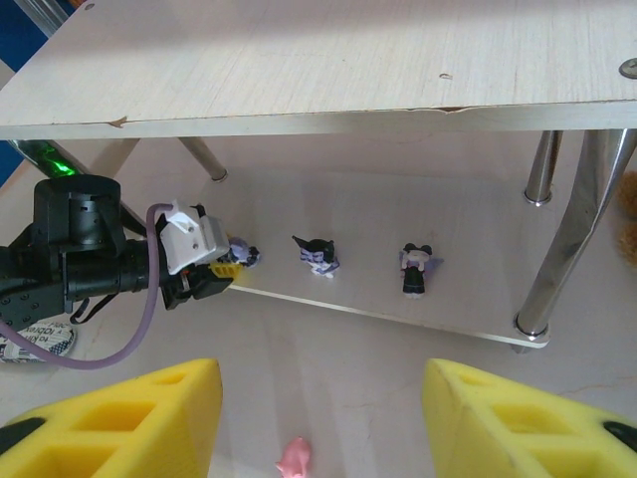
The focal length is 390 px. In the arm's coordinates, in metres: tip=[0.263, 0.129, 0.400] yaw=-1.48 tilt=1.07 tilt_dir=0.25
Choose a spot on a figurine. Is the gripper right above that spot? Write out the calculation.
Figurine: at (317, 253)
Spot straight below the gripper: (423, 469)
Error right in the image ~ -0.085 m
Error up in the image ~ 0.211 m
Image right, in the arm's axes = (cos(yaw), sin(yaw)) = (cos(-1.48), sin(-1.48)) = (0.091, -0.996)
Image up, in the arm's axes = (-sin(yaw), cos(yaw)) = (0.996, 0.091)
Move = error right * image right + error up * image up = -0.085 * (0.091, -0.996) + 0.211 * (0.996, 0.091) = (0.202, 0.104) m
New position = tip + move = (0.263, 0.129) + (0.202, 0.104) = (0.465, 0.233) m
Length of the move = sqrt(0.202**2 + 0.104**2) = 0.227 m
Lined up (within 0.02 m)? 0.227 >= 0.02, so no
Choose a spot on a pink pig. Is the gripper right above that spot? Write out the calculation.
Pink pig: at (293, 452)
Spot straight below the gripper: (423, 469)
Error right in the image ~ -0.140 m
Error up in the image ~ 0.016 m
Image right, in the arm's axes = (cos(yaw), sin(yaw)) = (cos(-1.48), sin(-1.48)) = (0.091, -0.996)
Image up, in the arm's axes = (-sin(yaw), cos(yaw)) = (0.996, 0.091)
Move = error right * image right + error up * image up = -0.140 * (0.091, -0.996) + 0.016 * (0.996, 0.091) = (0.003, 0.141) m
New position = tip + move = (0.263, 0.129) + (0.003, 0.141) = (0.266, 0.270) m
Length of the move = sqrt(0.003**2 + 0.141**2) = 0.141 m
Lined up (within 0.02 m)? 0.141 >= 0.02, so no
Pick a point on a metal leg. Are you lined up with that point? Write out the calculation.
Metal leg: at (607, 149)
Spot straight below the gripper: (423, 469)
Error right in the image ~ 0.123 m
Error up in the image ~ 0.118 m
Image right, in the arm's axes = (cos(yaw), sin(yaw)) = (cos(-1.48), sin(-1.48)) = (0.091, -0.996)
Image up, in the arm's axes = (-sin(yaw), cos(yaw)) = (0.996, 0.091)
Move = error right * image right + error up * image up = 0.123 * (0.091, -0.996) + 0.118 * (0.996, 0.091) = (0.129, -0.112) m
New position = tip + move = (0.263, 0.129) + (0.129, -0.112) = (0.392, 0.017) m
Length of the move = sqrt(0.129**2 + (-0.112)**2) = 0.171 m
Lined up (within 0.02 m)? 0.171 >= 0.02, so no
